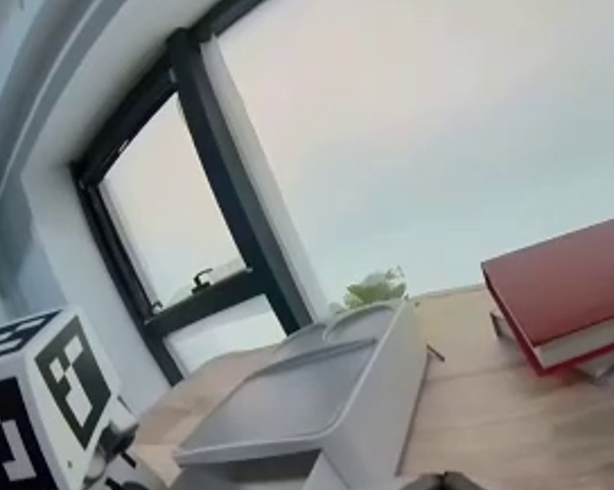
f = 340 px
Q: hey which is further back, the surface at (585,193) or the surface at (531,434)
Reply in plain English.
A: Of the surface at (585,193) and the surface at (531,434), the one with the larger depth is the surface at (585,193).
Q: For this image, determine the depth of the surface at (240,186). Reply in plain English.
A: The surface at (240,186) has a depth from the camera of 1163 millimeters.
Q: For this image, determine the depth of the surface at (233,328). Reply in plain English.
A: The surface at (233,328) is at a depth of 1417 millimeters.
Q: is the camera less than 720 millimeters away from the surface at (272,274)
A: no
Q: Quick one: depth of the surface at (165,263)? Reply in plain English.
A: From the viewpoint of this photo, the surface at (165,263) is 1581 millimeters away.
